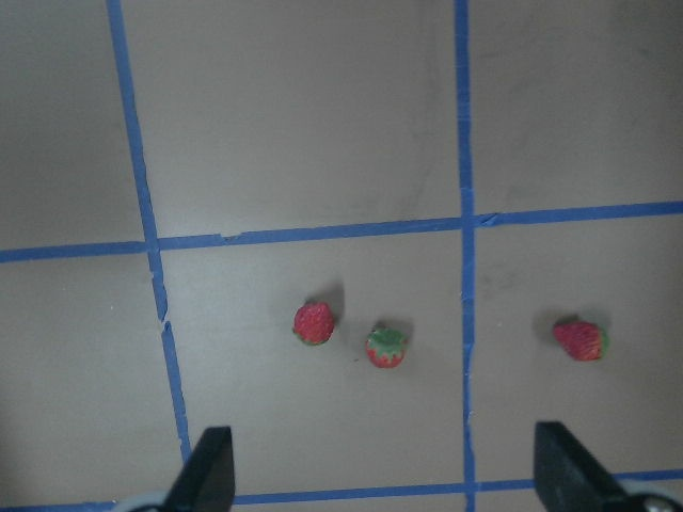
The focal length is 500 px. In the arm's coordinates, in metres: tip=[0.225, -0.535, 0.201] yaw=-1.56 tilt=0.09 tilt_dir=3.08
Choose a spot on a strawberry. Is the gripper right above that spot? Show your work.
Strawberry: pixel (314, 320)
Where the gripper would land: (362, 272)
Gap right in the image ≈ -0.037 m
Gap up in the image ≈ -0.030 m
Image right, in the arm's axes = (cos(yaw), sin(yaw)) = (cos(-1.56), sin(-1.56)) = (0.011, -1.000)
Image up, in the arm's axes = (-sin(yaw), cos(yaw)) = (1.000, 0.011)
Move = gap right × image right + gap up × image up = -0.037 × (0.011, -1.000) + (-0.030) × (1.000, 0.011) = (-0.030, 0.037) m
Target = tip + move = (0.225, -0.535) + (-0.030, 0.037) = (0.195, -0.498) m
Length of the move = √((-0.030)² + 0.037²) = 0.048 m
Lined up (within 0.02 m)? 0.048 ≥ 0.02, so no
